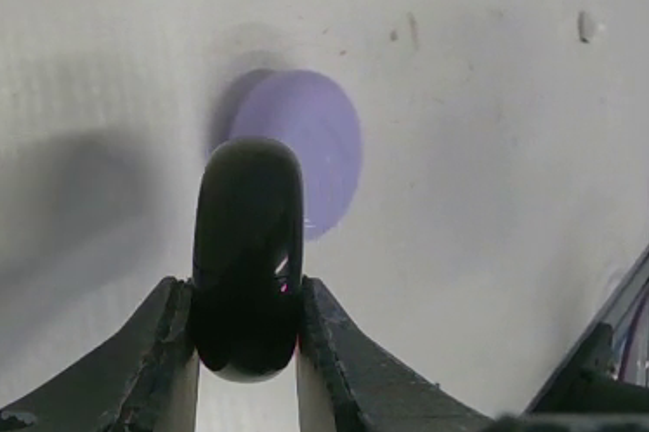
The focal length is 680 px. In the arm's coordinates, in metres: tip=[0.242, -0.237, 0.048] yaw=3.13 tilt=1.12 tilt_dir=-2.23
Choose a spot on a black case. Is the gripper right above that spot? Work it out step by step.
Black case: at (247, 240)
Spot straight below the gripper: (146, 273)
Error right in the image ~ -0.022 m (as if seen from straight overhead; perspective puts the point's pixel right of the landing spot)
Error up in the image ~ 0.015 m
Image right, in the arm's axes = (cos(yaw), sin(yaw)) = (cos(3.13), sin(3.13)) = (-1.000, 0.012)
Image up, in the arm's axes = (-sin(yaw), cos(yaw)) = (-0.012, -1.000)
Move = error right * image right + error up * image up = -0.022 * (-1.000, 0.012) + 0.015 * (-0.012, -1.000) = (0.022, -0.015) m
Goal = tip + move = (0.242, -0.237) + (0.022, -0.015) = (0.264, -0.252) m
Distance to move = sqrt(0.022**2 + (-0.015)**2) = 0.027 m
Lined up (within 0.02 m)? 0.027 >= 0.02, so no
